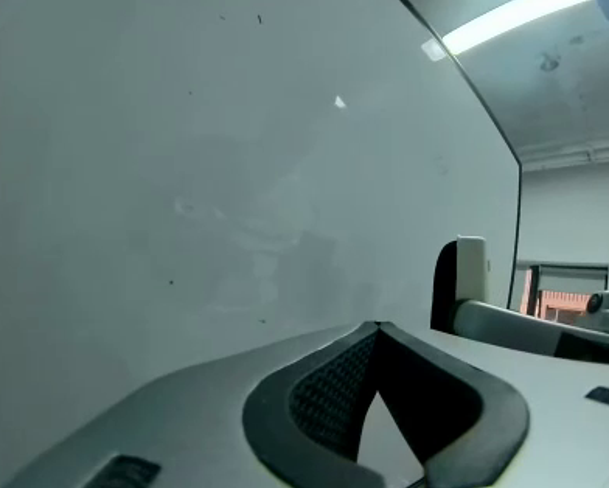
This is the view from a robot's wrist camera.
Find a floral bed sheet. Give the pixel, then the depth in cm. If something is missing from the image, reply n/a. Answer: n/a
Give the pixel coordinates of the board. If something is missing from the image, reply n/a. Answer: [157, 149]
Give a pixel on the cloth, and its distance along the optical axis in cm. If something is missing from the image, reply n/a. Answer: n/a
